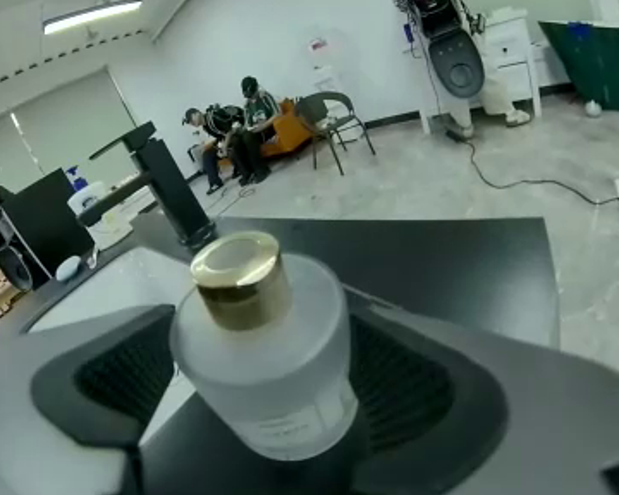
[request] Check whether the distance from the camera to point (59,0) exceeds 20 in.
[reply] Yes
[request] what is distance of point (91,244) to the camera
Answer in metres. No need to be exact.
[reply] Point (91,244) sits about 1.01 m away.
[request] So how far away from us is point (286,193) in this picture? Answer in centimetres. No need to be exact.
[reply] Looks like 225 cm.
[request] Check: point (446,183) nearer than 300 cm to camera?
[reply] Yes
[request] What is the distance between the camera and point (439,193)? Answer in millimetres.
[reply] It's about 1437 mm away.
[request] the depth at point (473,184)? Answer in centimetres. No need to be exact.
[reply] I'd say 136 cm.
